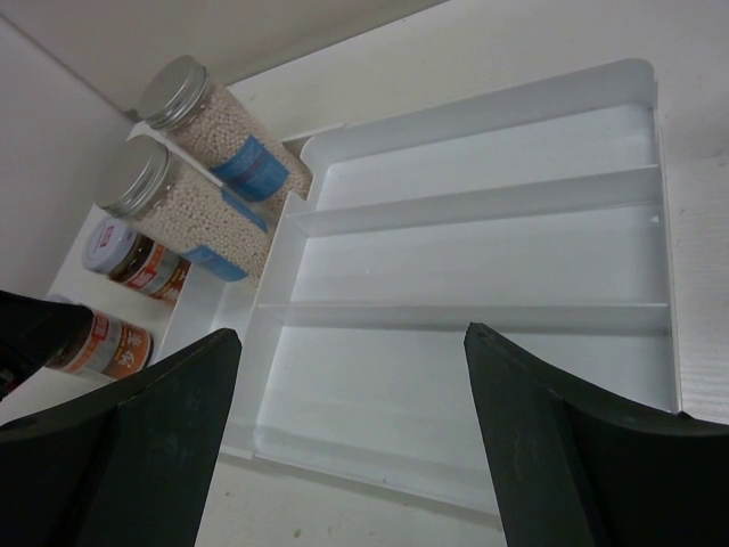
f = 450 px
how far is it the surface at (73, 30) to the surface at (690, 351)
81.3 cm

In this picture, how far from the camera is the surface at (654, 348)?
22.7 cm

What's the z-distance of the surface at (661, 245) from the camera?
24.6 cm

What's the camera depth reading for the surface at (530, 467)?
9.2 cm

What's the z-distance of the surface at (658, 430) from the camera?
6.1 cm

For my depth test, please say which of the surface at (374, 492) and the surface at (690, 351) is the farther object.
the surface at (374, 492)

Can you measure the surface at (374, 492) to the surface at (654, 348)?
17.7 cm

